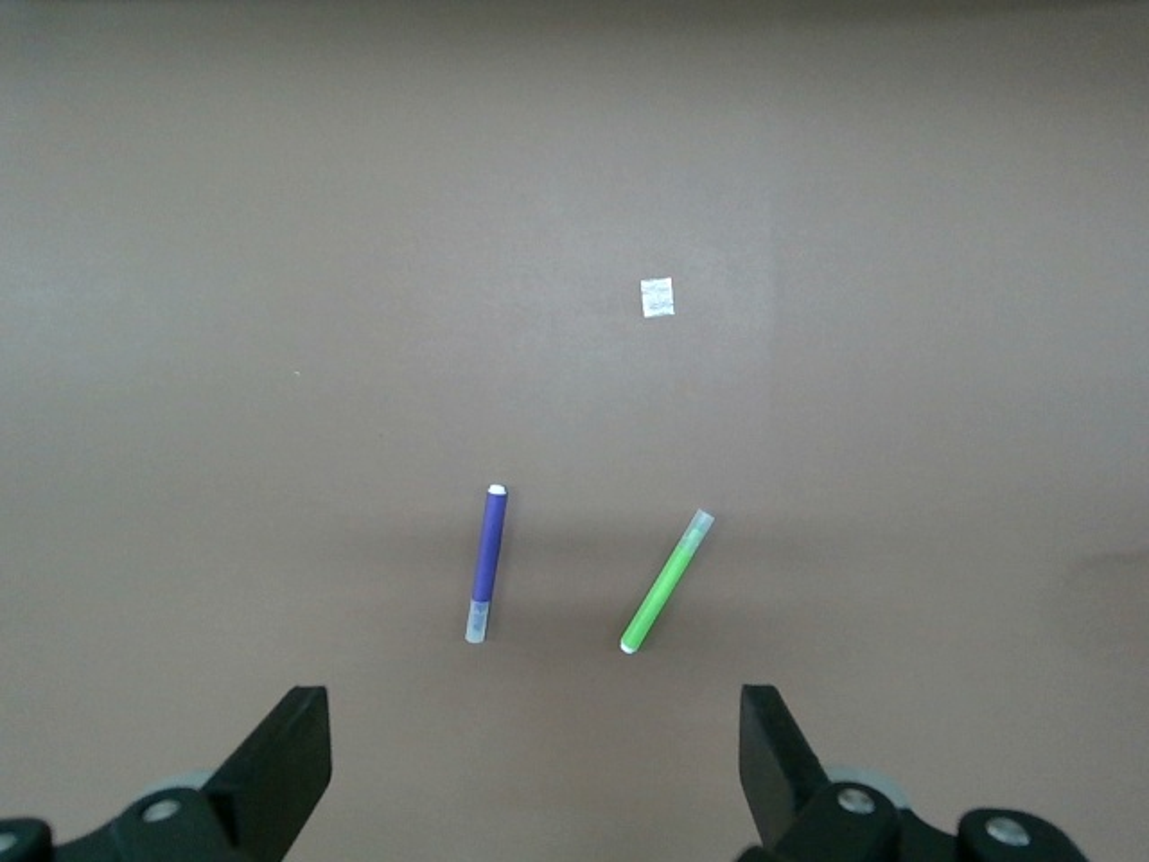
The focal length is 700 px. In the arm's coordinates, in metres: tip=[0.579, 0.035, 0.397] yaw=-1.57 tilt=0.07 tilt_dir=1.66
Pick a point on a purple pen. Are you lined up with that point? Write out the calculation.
Purple pen: at (496, 494)
Going straight down, the gripper lands at: (604, 468)
Error right in the picture ≈ -0.087 m
Error up in the picture ≈ -0.020 m
Picture right, in the arm's axes = (cos(yaw), sin(yaw)) = (cos(-1.57), sin(-1.57)) = (0.001, -1.000)
Picture up, in the arm's axes = (-sin(yaw), cos(yaw)) = (1.000, 0.001)
Move = error right × picture right + error up × picture up = -0.087 × (0.001, -1.000) + (-0.020) × (1.000, 0.001) = (-0.020, 0.087) m
Goal = tip + move = (0.579, 0.035) + (-0.020, 0.087) = (0.559, 0.122) m
Length of the move = √((-0.020)² + 0.087²) = 0.089 m
Lined up (within 0.02 m)? 0.089 ≥ 0.02, so no
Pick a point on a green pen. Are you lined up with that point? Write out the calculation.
Green pen: at (665, 584)
Going straight down, the gripper lands at: (604, 468)
Error right in the picture ≈ 0.048 m
Error up in the picture ≈ -0.093 m
Picture right, in the arm's axes = (cos(yaw), sin(yaw)) = (cos(-1.57), sin(-1.57)) = (0.001, -1.000)
Picture up, in the arm's axes = (-sin(yaw), cos(yaw)) = (1.000, 0.001)
Move = error right × picture right + error up × picture up = 0.048 × (0.001, -1.000) + (-0.093) × (1.000, 0.001) = (-0.093, -0.048) m
Goal = tip + move = (0.579, 0.035) + (-0.093, -0.048) = (0.486, -0.013) m
Length of the move = √((-0.093)² + (-0.048)²) = 0.105 m
Lined up (within 0.02 m)? 0.105 ≥ 0.02, so no
